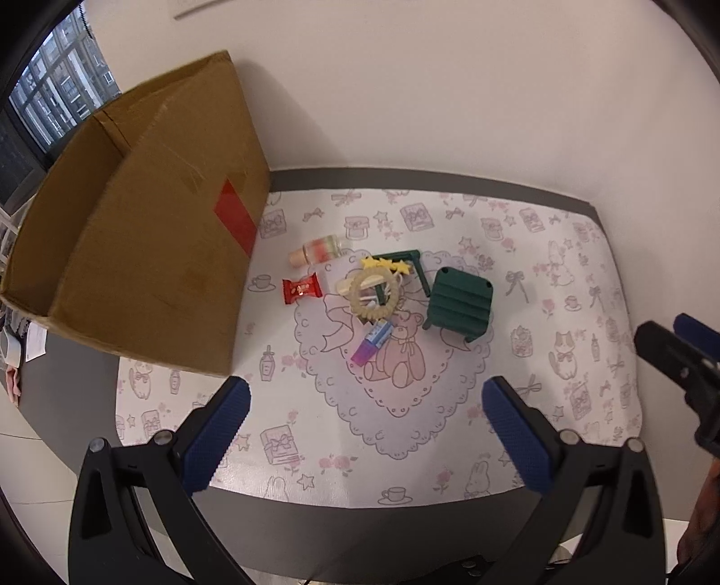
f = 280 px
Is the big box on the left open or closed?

Open

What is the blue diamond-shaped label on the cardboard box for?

The label is red, not blue; its purpose isn't clear.

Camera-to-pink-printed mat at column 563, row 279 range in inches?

About 11.1 in

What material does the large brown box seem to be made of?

Cardboard

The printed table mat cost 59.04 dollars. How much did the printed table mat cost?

The printed table mat cost 59.04 dollars.

